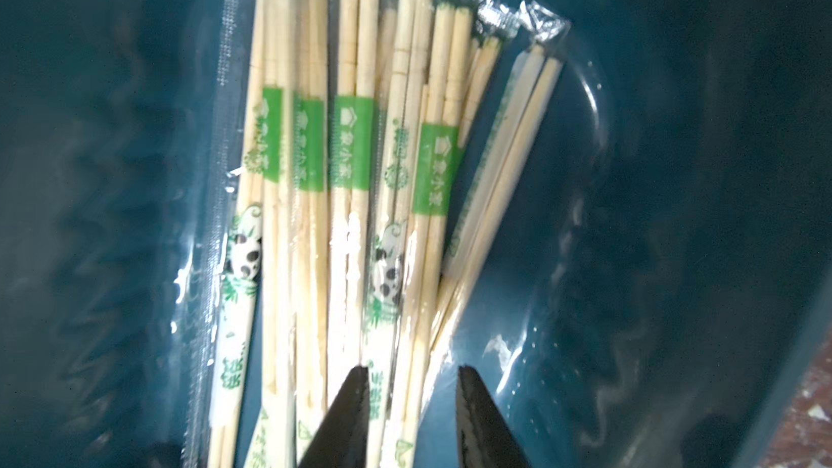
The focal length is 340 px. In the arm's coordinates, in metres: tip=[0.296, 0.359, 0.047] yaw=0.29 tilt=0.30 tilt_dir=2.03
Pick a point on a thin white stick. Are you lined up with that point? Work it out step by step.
Thin white stick: pixel (463, 286)
Where the gripper would land: (417, 330)
Gap right in the picture: about 0.016 m
Gap up in the picture: about 0.013 m
Picture right, in the arm's axes = (cos(yaw), sin(yaw)) = (cos(0.29), sin(0.29)) = (0.958, 0.286)
Picture up, in the arm's axes = (-sin(yaw), cos(yaw)) = (-0.286, 0.958)
Move = gap right * picture right + gap up * picture up = 0.016 * (0.958, 0.286) + 0.013 * (-0.286, 0.958) = (0.012, 0.017) m
Goal = tip + move = (0.296, 0.359) + (0.012, 0.017) = (0.308, 0.376) m
Length of the move = sqrt(0.012^2 + 0.017^2) = 0.021 m
Lined up (within 0.02 m)? 0.021 >= 0.02, so no
